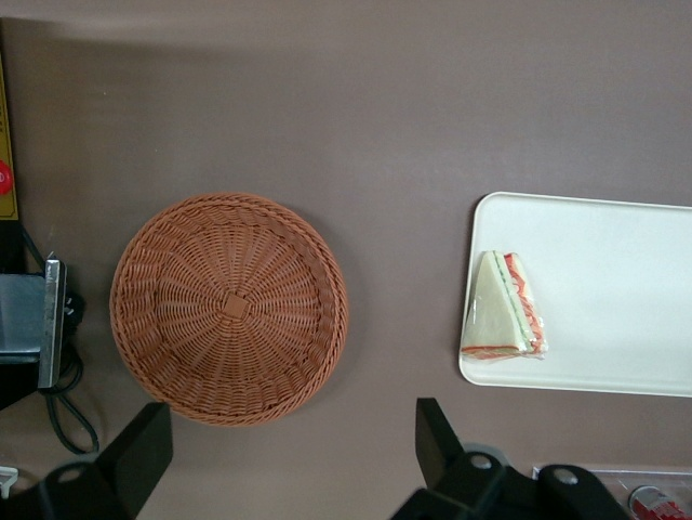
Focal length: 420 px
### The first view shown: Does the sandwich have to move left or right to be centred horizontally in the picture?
Left

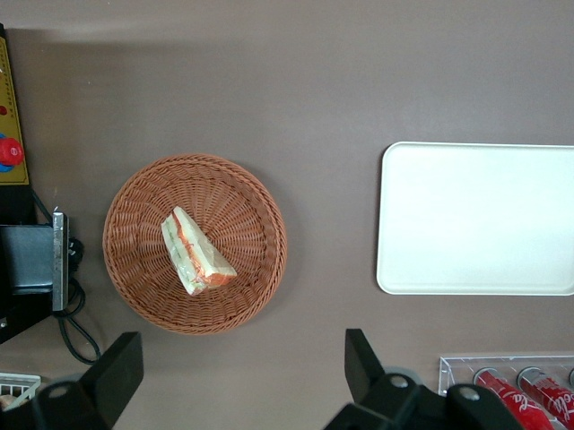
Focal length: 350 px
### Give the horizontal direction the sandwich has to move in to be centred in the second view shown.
Right

